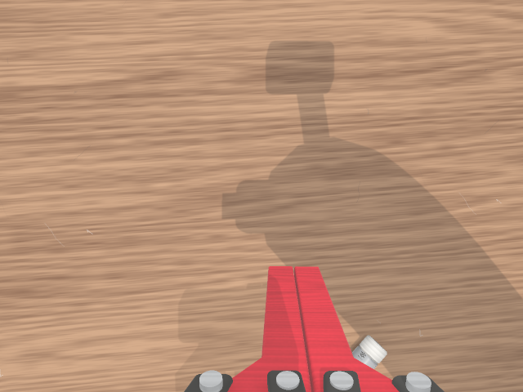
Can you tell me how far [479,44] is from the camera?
249mm

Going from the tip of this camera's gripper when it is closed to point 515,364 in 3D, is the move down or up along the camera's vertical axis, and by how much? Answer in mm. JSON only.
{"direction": "down", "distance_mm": 76}

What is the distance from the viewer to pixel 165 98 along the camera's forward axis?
0.777 ft

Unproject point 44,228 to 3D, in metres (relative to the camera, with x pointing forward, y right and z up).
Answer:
(0.233, -0.130, -0.019)

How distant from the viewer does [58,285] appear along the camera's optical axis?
9.17 inches

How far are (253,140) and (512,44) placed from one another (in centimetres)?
17.8

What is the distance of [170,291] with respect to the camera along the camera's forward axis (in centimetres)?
23.7

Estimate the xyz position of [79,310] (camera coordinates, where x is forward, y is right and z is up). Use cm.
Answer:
(23.4, -10.9, -6.9)

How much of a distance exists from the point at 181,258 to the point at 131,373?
7.5 cm

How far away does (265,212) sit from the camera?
240 millimetres

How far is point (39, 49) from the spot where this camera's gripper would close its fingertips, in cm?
21.2

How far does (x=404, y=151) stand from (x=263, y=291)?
0.12m

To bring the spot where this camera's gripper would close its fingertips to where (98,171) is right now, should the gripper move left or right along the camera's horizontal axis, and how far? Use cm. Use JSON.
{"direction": "left", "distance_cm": 10.9}

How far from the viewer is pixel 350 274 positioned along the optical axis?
0.24m

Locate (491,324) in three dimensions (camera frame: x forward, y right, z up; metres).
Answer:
(0.249, 0.148, -0.082)

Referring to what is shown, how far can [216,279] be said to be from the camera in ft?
0.78

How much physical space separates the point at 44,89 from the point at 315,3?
174mm

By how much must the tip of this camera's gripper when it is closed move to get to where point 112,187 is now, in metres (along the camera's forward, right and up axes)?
(0.102, -0.101, 0.038)

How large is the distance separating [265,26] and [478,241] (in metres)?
0.19

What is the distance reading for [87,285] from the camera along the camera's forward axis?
23.4 cm

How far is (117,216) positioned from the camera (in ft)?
0.77

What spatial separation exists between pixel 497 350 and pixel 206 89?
247 millimetres
